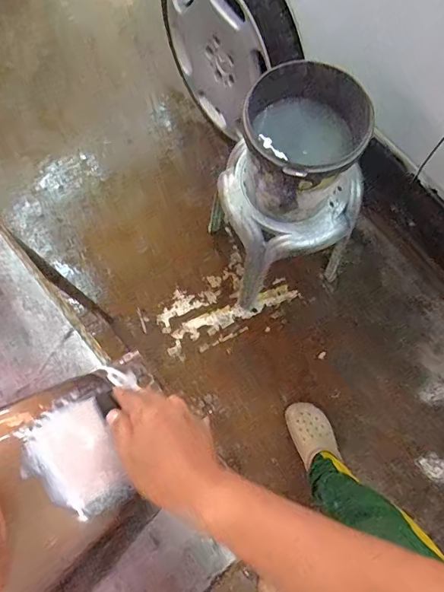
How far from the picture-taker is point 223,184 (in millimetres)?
954

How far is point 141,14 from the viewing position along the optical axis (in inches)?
59.55

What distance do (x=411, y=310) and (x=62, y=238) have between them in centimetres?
111.7

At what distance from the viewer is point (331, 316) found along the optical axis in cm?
129.5

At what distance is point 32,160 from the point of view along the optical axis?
1439 millimetres

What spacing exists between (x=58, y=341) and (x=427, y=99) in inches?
33.08

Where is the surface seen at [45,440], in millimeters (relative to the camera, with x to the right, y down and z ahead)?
(-169, 139, 408)

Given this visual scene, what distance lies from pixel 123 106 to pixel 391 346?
1187 millimetres

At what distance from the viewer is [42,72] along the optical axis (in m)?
1.53

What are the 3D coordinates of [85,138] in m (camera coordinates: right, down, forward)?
(-0.465, -0.538, 1.445)

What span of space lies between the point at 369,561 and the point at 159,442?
0.19 meters

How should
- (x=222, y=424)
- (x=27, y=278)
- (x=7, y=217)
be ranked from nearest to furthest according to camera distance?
1. (x=27, y=278)
2. (x=222, y=424)
3. (x=7, y=217)

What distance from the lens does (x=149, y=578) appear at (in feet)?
1.62

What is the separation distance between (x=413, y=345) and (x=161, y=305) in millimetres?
783

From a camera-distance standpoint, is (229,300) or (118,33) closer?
(229,300)

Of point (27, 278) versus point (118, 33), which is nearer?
point (27, 278)

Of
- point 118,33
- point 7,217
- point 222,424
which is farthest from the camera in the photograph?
point 118,33

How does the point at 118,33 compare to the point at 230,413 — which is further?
the point at 118,33

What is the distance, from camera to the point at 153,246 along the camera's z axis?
1.36 m

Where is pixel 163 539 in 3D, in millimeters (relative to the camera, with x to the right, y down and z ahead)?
(-69, 287, 501)

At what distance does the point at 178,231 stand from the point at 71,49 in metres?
0.80

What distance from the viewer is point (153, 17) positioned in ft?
4.90

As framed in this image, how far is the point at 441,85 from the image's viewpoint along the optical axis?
80.5 centimetres
